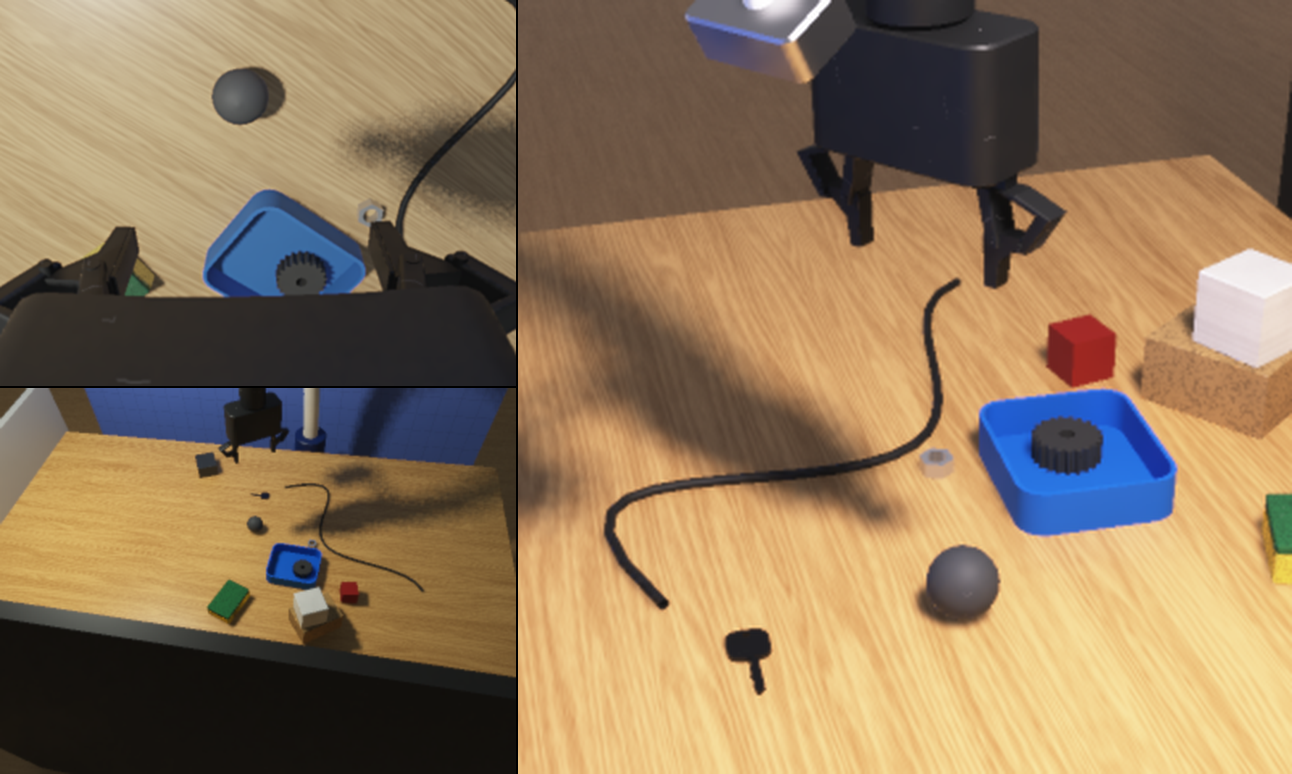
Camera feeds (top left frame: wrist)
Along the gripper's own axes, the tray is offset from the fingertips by 14 mm right, 145 mm down and 206 mm forward.
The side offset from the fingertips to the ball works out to 10 mm left.
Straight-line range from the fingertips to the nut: 239 mm.
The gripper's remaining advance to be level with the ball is 169 mm.
